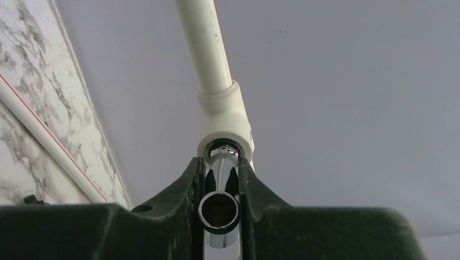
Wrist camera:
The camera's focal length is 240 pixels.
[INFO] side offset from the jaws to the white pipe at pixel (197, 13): left 1.4 centimetres
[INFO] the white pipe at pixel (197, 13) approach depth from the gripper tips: 5.7 centimetres
